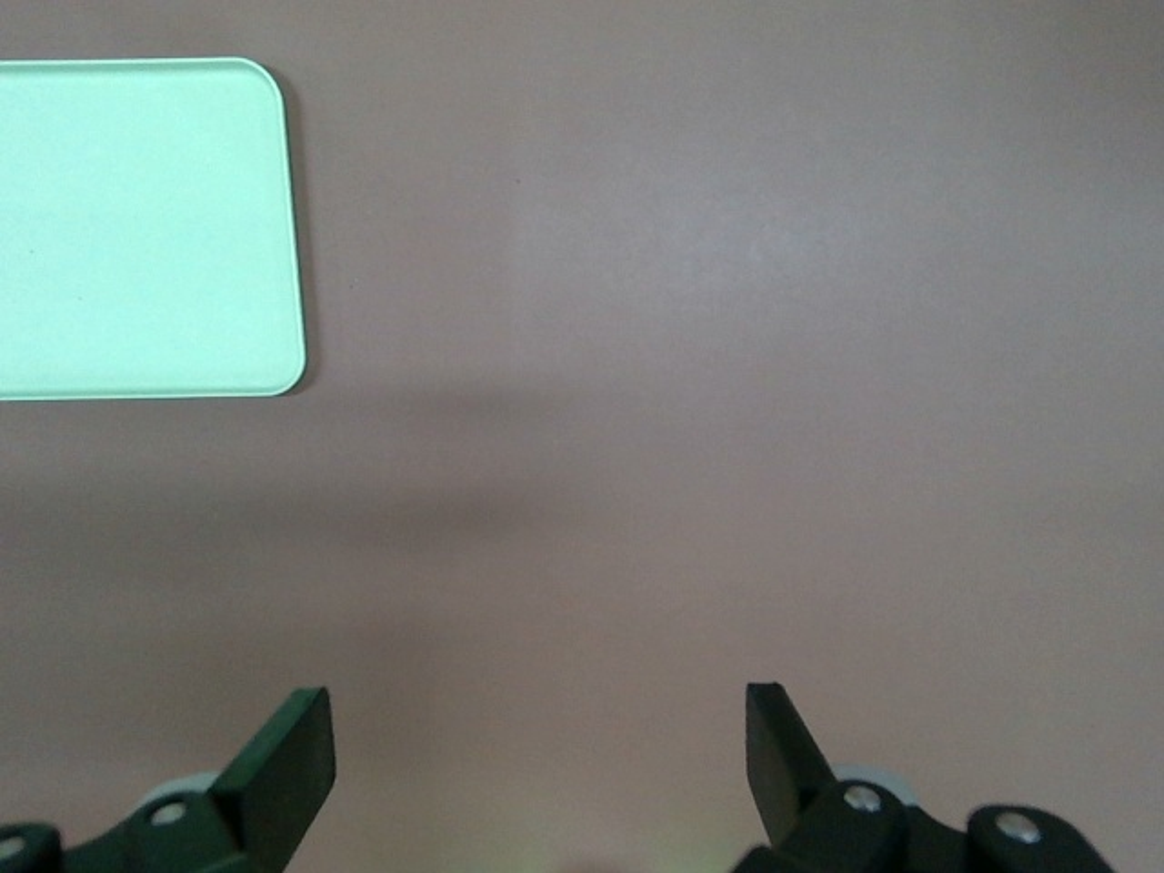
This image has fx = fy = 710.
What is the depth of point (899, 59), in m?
0.537
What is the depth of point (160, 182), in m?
0.565
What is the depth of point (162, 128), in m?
0.557
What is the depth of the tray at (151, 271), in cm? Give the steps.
Actual size ≈ 26.6 cm
Opposite edges: (146, 61), (153, 396)
Size in pixels = √((153 − 146)² + (396 − 61)²) = 335 px
Distance = focal length × actual size / size in pixels = 710 × 26.6 / 335 = 56.4 cm
